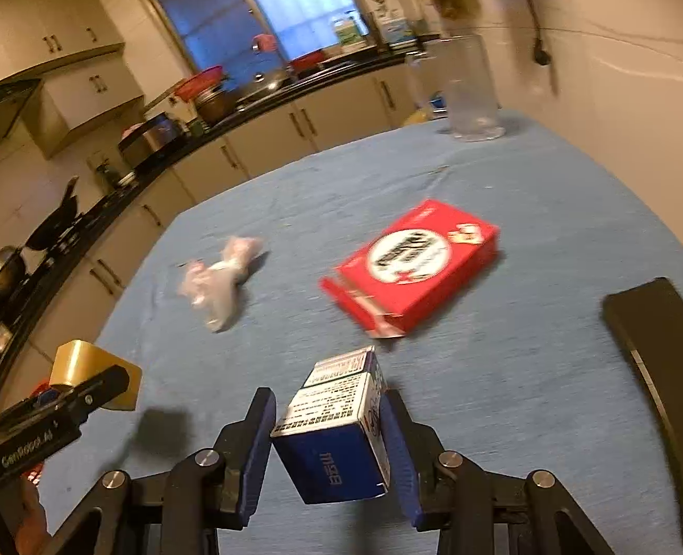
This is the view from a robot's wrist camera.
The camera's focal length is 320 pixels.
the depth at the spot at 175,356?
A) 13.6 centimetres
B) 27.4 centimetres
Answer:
B) 27.4 centimetres
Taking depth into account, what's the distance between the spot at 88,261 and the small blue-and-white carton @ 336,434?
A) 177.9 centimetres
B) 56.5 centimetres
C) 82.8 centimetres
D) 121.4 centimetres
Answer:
D) 121.4 centimetres
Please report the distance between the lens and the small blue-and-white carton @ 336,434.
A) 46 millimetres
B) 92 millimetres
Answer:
B) 92 millimetres
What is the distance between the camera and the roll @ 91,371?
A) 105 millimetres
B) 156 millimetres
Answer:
B) 156 millimetres
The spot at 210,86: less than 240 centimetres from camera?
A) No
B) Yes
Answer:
B) Yes
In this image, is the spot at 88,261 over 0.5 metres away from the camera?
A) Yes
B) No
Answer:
A) Yes
